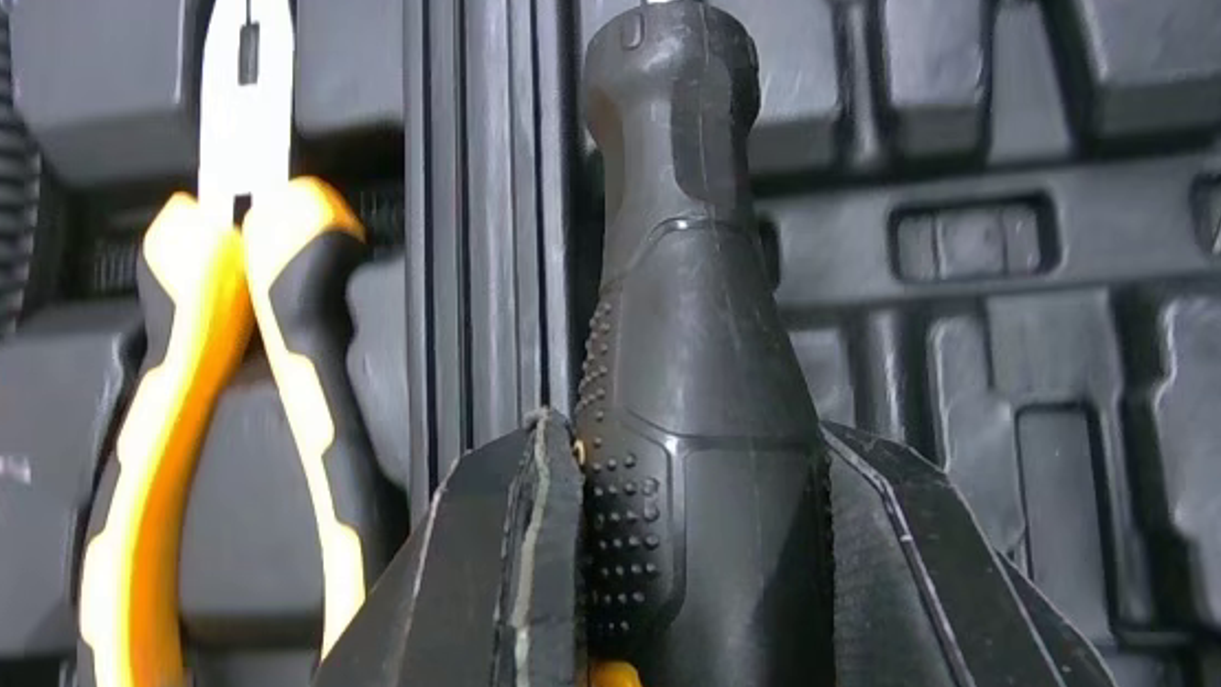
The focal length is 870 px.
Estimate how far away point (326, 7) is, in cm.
14.0
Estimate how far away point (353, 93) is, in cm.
13.7
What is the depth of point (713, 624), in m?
0.080
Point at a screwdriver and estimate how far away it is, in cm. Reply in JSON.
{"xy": [709, 578], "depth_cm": 8.0}
